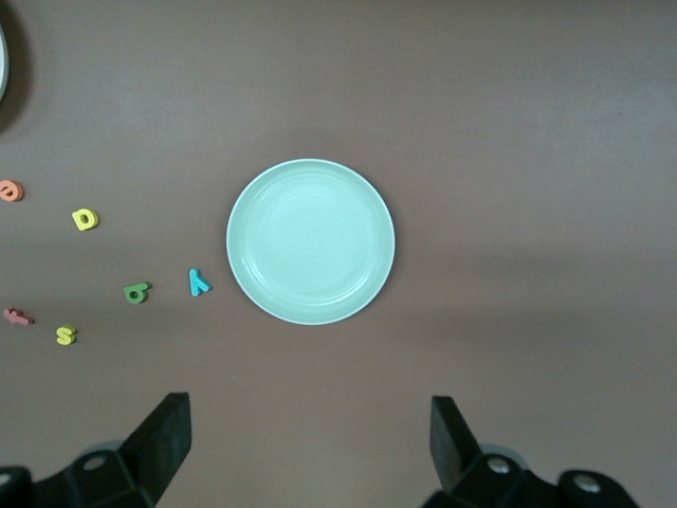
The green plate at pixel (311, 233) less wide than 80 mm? No.
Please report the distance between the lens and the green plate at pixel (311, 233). About 500 mm.
